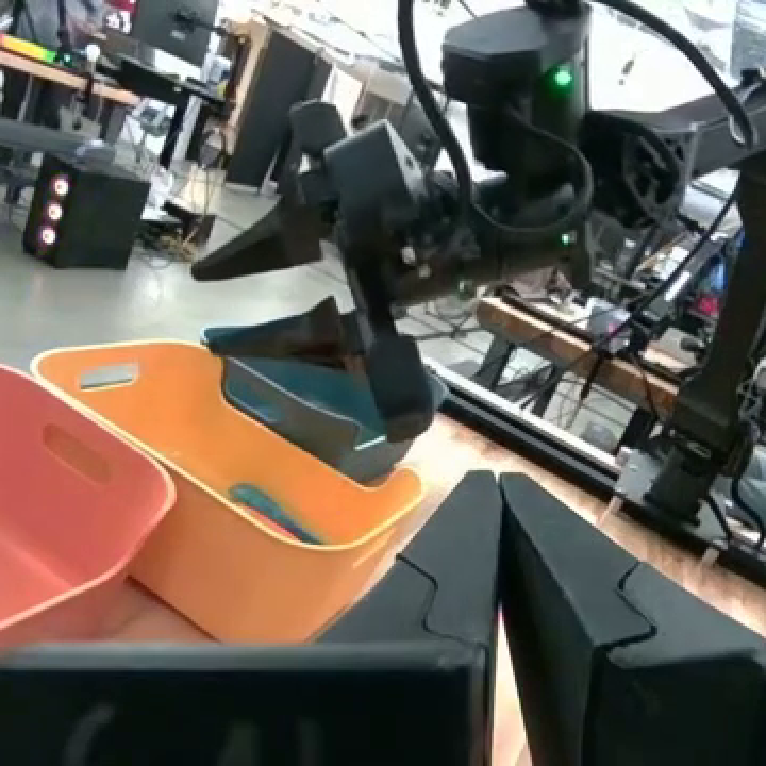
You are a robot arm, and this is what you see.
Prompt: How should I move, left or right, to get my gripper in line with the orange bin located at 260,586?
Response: left

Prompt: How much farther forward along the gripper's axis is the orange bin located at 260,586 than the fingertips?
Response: 0.166 m

